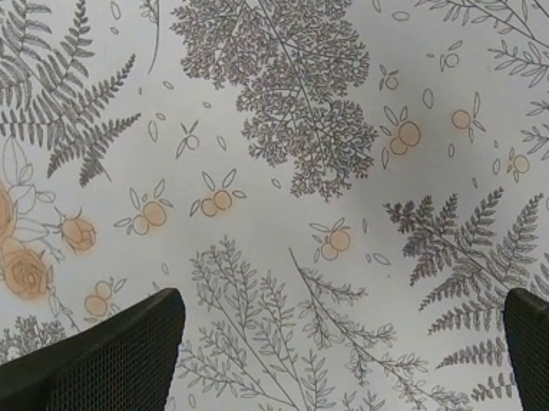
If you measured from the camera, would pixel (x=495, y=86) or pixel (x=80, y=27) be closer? pixel (x=495, y=86)
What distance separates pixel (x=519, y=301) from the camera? 5.2 in
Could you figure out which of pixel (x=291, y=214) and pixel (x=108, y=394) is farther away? pixel (x=291, y=214)
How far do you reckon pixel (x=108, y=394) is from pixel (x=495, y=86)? 8.2 in
